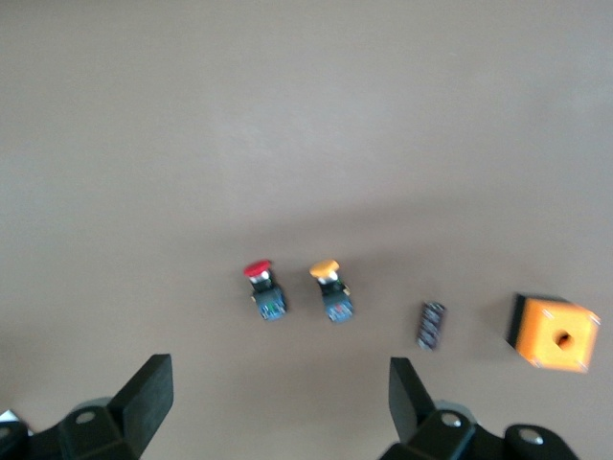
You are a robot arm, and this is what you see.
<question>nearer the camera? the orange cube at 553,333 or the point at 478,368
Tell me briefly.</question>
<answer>The orange cube at 553,333, it seems.</answer>
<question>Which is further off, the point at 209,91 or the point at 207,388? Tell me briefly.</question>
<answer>The point at 207,388 is the farther one.</answer>
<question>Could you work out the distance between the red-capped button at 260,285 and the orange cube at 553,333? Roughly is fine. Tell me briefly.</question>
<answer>Roughly 39 centimetres in a straight line.</answer>
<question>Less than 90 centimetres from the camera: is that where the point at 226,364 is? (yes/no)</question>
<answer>Yes.</answer>
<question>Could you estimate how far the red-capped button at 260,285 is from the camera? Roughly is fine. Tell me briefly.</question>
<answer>The depth is 51 centimetres.</answer>
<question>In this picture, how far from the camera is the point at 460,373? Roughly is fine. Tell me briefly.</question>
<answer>The point at 460,373 sits about 55 centimetres away.</answer>
